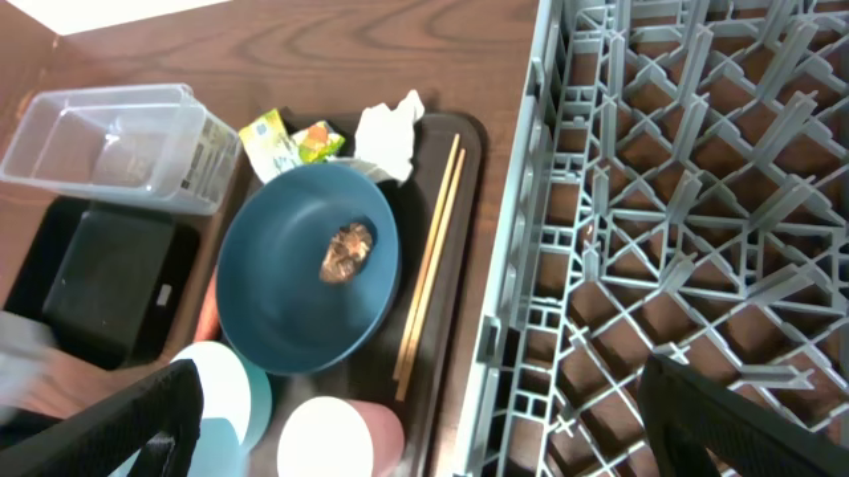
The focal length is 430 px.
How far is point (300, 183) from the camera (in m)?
0.440
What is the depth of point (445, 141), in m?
0.433
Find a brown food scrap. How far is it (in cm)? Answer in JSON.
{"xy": [349, 249], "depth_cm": 41.5}
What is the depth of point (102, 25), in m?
0.781
